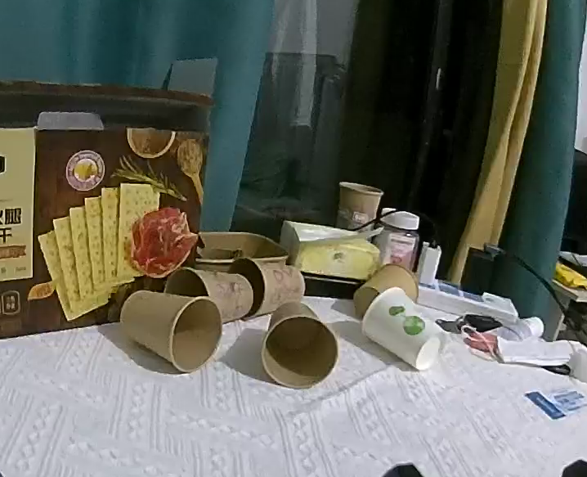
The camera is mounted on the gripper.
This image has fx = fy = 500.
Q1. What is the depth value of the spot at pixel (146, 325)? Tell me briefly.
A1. Looks like 46 cm.

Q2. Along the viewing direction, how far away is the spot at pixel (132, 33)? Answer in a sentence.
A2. That's 58 cm.

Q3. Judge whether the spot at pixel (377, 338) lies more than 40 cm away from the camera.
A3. yes

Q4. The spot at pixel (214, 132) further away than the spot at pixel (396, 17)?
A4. no

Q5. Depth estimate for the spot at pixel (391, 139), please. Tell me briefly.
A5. Around 140 cm.

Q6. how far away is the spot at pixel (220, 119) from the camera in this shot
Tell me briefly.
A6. Estimated at 65 cm.

